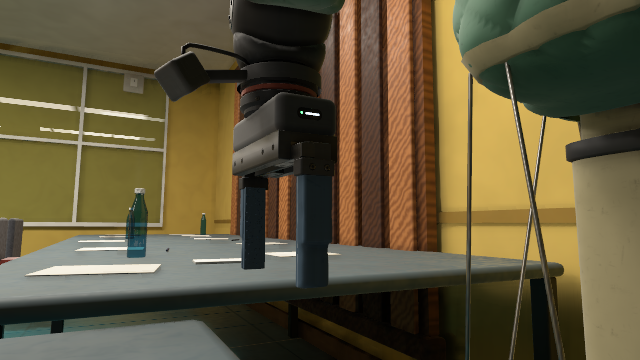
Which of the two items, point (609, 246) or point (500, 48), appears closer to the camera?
point (500, 48)

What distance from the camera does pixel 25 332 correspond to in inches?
121.10

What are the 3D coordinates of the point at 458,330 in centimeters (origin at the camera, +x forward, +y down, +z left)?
(173.7, 65.3, -60.1)

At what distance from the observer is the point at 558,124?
4.588ft

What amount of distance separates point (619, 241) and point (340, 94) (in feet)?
6.789

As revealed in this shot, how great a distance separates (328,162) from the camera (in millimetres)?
267

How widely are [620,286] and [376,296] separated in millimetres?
1574

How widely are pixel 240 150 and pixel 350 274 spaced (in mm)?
672

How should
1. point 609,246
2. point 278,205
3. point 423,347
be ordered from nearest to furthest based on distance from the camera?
point 609,246, point 423,347, point 278,205

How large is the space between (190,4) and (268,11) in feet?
13.755

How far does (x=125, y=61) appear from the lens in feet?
17.613

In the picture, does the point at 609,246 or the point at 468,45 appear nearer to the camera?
the point at 468,45

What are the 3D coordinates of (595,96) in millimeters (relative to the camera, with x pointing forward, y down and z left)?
(521, -109, -359)

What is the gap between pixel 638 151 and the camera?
0.542m

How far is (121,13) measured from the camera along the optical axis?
13.593 ft

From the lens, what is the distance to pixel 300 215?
262 mm

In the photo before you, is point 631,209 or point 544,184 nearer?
point 631,209

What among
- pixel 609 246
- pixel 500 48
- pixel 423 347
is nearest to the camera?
pixel 500 48

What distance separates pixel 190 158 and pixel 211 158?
299 mm

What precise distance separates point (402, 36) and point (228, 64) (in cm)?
392.4

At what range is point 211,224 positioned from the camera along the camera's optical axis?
19.022ft

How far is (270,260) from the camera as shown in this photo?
1.310 m

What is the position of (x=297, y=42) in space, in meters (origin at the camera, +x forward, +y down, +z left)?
(0.317, -0.109, 0.018)
